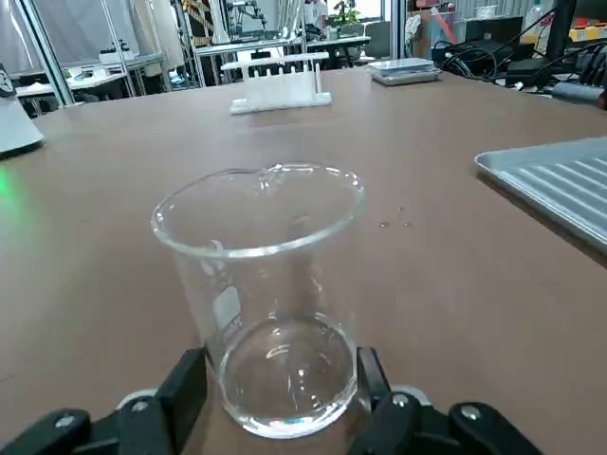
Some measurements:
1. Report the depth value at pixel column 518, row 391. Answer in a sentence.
From the viewpoint of this photo, pixel column 518, row 391 is 0.164m away.
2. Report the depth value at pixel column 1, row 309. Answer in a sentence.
From the viewpoint of this photo, pixel column 1, row 309 is 0.259m away.
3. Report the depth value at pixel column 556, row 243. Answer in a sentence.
From the viewpoint of this photo, pixel column 556, row 243 is 0.259m away.
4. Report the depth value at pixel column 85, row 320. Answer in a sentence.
From the viewpoint of this photo, pixel column 85, row 320 is 0.239m away.
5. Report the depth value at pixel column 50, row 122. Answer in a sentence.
From the viewpoint of this photo, pixel column 50, row 122 is 0.977m away.
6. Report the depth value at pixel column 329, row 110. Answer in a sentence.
From the viewpoint of this photo, pixel column 329, row 110 is 0.734m away.
